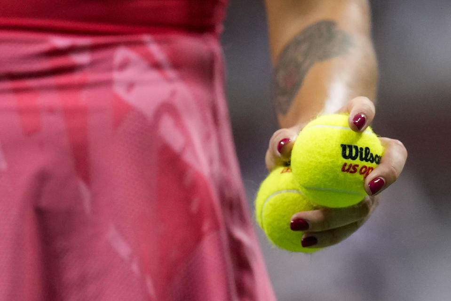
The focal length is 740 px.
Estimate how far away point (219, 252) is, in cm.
51.9
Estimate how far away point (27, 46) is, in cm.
50.9
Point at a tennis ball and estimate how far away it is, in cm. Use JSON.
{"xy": [334, 161], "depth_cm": 52.9}
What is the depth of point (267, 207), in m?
0.596
